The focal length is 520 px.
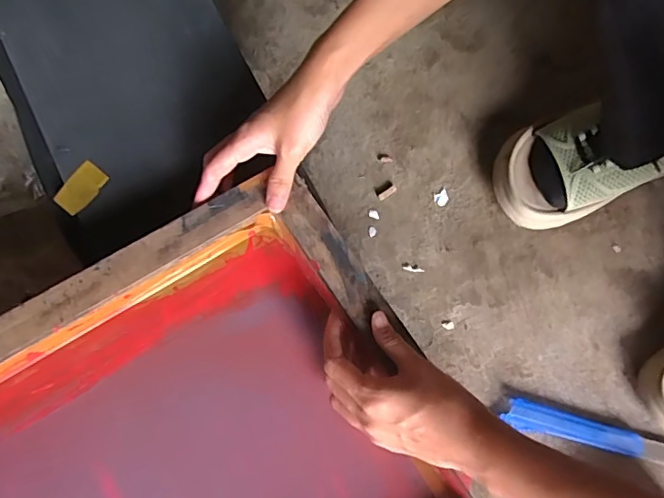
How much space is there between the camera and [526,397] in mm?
479

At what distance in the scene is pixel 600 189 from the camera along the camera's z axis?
0.485m

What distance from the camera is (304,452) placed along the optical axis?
1.279ft

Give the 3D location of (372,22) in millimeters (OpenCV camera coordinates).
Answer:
(27, -153, 353)

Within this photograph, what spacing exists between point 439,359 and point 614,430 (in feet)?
0.546

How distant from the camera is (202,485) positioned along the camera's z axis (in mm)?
375

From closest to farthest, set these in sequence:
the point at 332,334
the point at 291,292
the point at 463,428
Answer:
the point at 463,428 < the point at 332,334 < the point at 291,292

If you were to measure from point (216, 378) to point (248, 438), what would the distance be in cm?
5.3

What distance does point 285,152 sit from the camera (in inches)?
15.09

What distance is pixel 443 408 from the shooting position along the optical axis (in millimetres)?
329

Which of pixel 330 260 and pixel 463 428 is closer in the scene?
pixel 463 428

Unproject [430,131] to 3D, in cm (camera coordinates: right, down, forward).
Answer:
(10.3, -12.3, 54.9)

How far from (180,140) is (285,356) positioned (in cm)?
21.8

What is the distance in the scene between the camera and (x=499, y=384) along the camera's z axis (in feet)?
1.602

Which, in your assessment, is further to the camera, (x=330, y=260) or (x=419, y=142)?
(x=419, y=142)

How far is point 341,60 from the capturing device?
0.365 meters

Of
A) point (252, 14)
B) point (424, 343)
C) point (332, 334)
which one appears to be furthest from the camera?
point (252, 14)

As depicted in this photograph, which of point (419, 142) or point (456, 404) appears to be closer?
point (456, 404)

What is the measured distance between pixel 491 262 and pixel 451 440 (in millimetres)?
241

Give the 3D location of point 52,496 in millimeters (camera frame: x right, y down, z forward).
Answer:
(-204, 181, 369)

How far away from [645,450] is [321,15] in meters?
0.540

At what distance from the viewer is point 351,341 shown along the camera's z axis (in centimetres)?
40.9

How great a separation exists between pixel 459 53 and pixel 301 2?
0.184 metres
